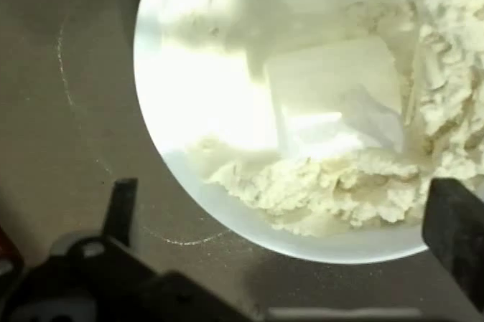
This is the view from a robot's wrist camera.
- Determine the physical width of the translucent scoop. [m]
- about 0.048 m
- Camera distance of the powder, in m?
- about 0.184 m
